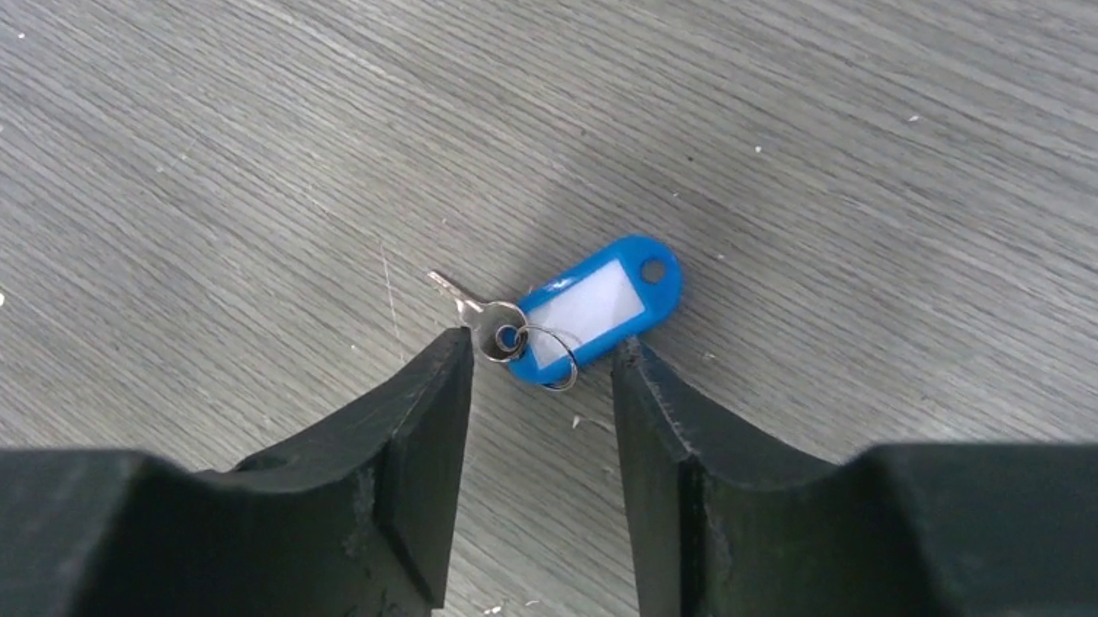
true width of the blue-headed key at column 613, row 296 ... 2.1 centimeters
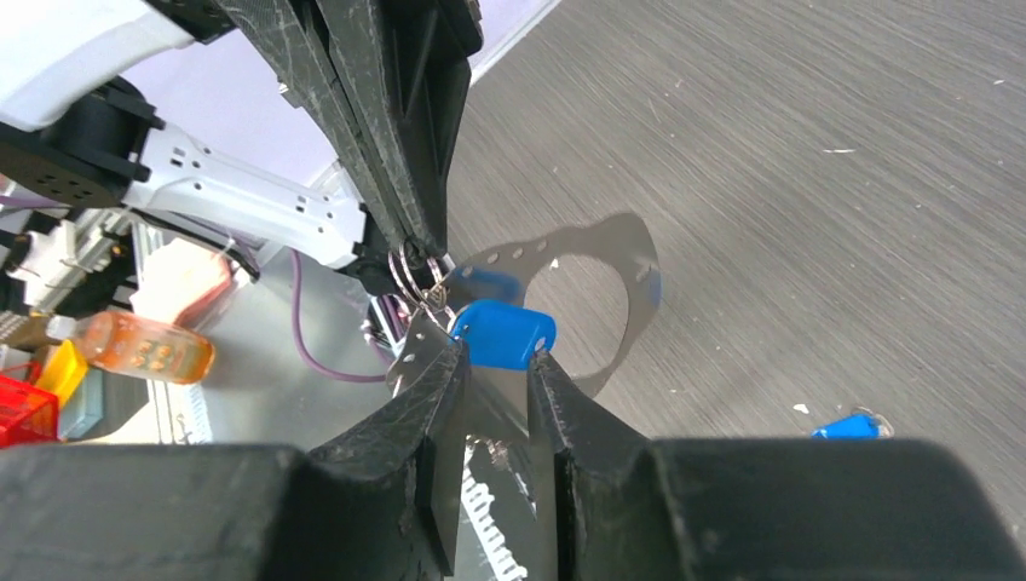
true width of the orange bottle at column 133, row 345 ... 8.3 centimeters
